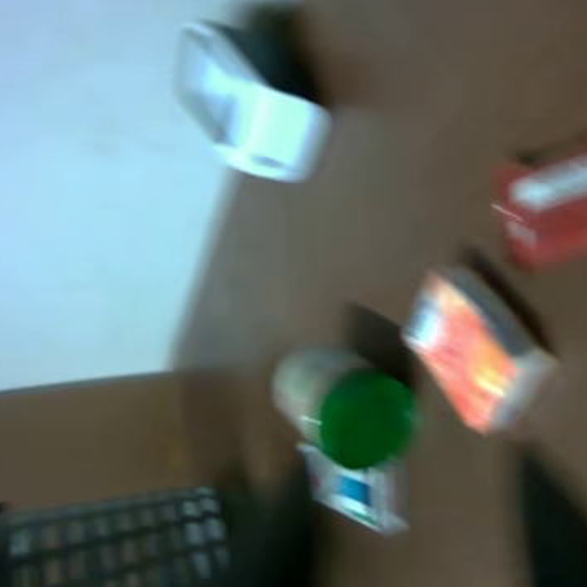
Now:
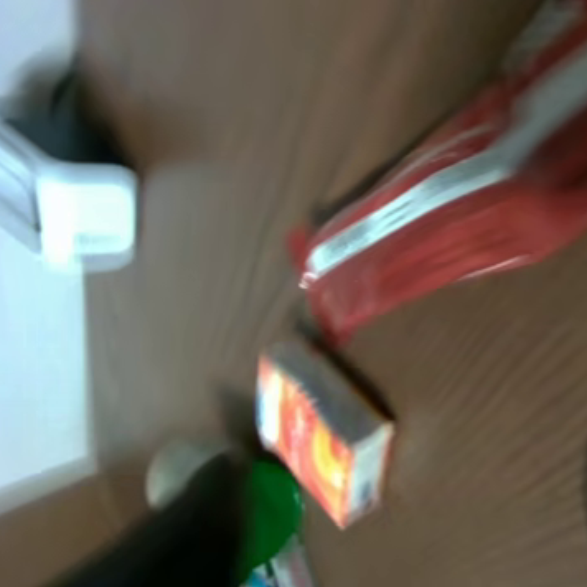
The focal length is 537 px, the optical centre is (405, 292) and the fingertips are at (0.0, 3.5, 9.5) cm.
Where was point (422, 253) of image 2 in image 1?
out of view
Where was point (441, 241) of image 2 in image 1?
out of view
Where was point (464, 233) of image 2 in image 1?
out of view
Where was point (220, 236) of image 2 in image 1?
[404, 170]
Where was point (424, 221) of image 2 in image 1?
out of view
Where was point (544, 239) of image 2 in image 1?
out of view
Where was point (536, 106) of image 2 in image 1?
out of view
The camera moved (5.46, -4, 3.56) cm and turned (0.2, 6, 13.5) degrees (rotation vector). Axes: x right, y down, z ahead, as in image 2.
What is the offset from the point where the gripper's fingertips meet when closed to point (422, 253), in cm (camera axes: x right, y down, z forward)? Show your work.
In image 1: out of view, so can't triangulate
Depth ≈ 17.6 cm
Right of the camera = (x − centre x) × depth ÷ focal length = (422 − 405) × 17.6 ÷ 537 = 0.6 cm
Down from the camera = (y − centre y) × depth ÷ focal length = (253 − 292) × 17.6 ÷ 537 = -1.3 cm
Offset = (right, down, depth) − fingertips = (0.6, -1.3, 17.6) − (0.0, 3.5, 9.5) = (0.6, -4.8, 8.1) cm
Is that point where the fingertips would close? no
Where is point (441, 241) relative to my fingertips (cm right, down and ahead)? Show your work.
In image 1: out of view, so can't triangulate
Depth ≈ 16.8 cm
Right of the camera = (x − centre x) × depth ÷ focal length = (441 − 405) × 16.8 ÷ 537 = 1.1 cm
Down from the camera = (y − centre y) × depth ÷ focal length = (241 − 292) × 16.8 ÷ 537 = -1.6 cm
Offset = (right, down, depth) − fingertips = (1.1, -1.6, 16.8) − (0.0, 3.5, 9.5) = (1.1, -5.1, 7.3) cm
Is that point where the fingertips would close? no
